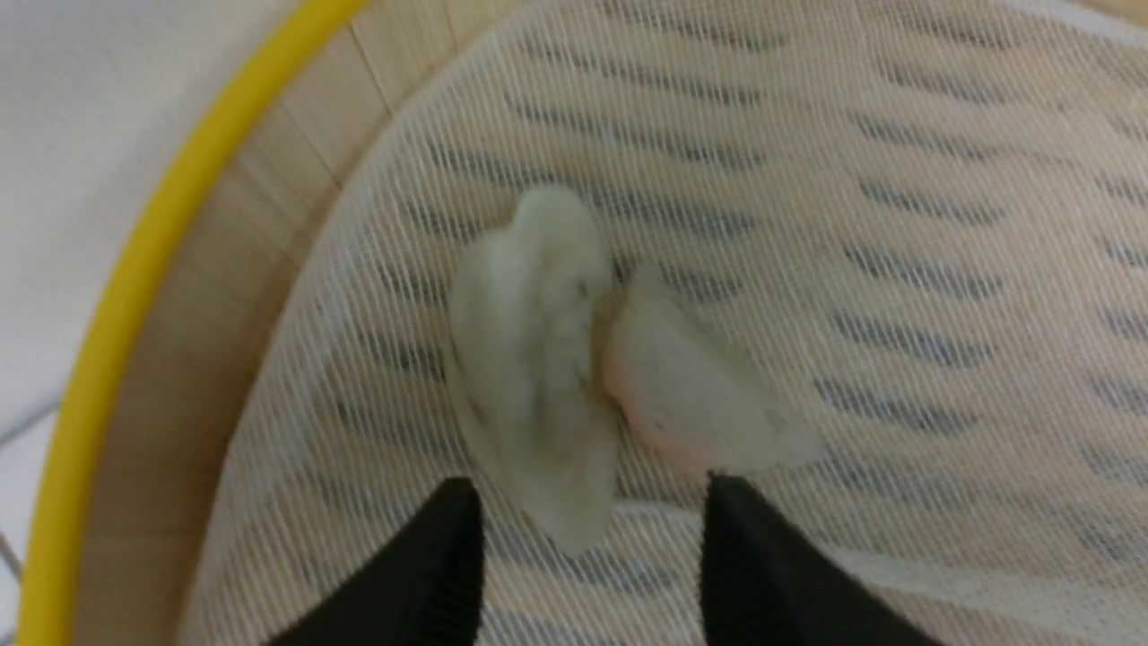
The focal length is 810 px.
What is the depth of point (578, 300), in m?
0.15
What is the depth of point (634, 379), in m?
0.14
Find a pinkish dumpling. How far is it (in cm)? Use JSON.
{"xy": [699, 385], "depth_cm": 14.4}
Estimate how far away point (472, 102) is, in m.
0.16
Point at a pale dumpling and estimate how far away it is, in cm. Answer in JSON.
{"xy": [538, 359], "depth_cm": 14.4}
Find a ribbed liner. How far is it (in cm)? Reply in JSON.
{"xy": [905, 277], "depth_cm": 15.5}
